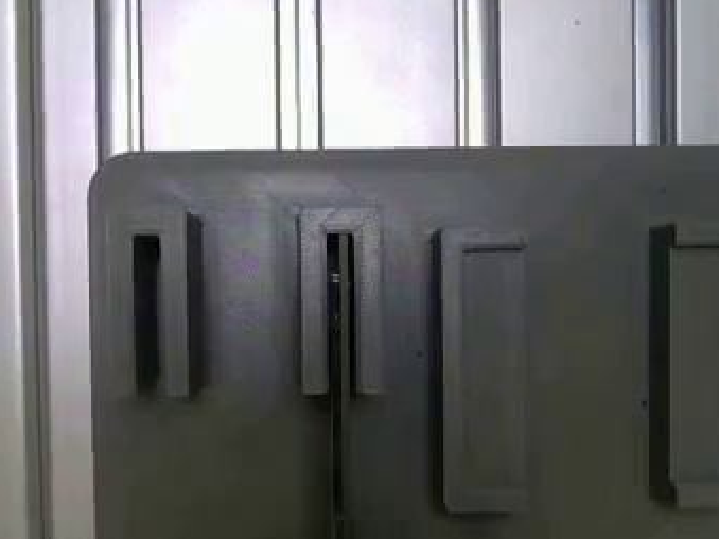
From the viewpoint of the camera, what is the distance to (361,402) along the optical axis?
0.177 meters

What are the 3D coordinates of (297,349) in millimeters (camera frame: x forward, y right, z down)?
(176, -13, 17)

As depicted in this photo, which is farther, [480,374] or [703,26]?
[703,26]

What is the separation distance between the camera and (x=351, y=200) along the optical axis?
17.9cm

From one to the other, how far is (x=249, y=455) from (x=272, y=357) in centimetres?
2.1

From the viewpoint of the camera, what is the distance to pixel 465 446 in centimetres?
17.0

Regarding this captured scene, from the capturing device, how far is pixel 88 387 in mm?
179

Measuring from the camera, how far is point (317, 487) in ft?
0.573

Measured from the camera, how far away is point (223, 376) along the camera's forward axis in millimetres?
174

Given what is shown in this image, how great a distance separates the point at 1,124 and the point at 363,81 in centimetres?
8.1

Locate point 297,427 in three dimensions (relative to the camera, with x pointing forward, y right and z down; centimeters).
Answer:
(17.5, -1.3, 3.4)

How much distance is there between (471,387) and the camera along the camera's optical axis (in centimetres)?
17.1

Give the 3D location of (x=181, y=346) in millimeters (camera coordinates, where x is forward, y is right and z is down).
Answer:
(153, -33, 14)

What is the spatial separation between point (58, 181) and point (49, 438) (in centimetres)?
5.7

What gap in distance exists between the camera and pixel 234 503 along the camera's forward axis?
17.3 cm

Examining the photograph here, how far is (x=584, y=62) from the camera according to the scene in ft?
0.634

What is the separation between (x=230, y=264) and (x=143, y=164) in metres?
0.028

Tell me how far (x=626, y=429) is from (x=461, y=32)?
0.095 meters

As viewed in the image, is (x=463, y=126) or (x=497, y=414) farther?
(x=463, y=126)

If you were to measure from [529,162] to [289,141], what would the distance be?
0.172 feet

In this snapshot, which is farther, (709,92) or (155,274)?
(709,92)
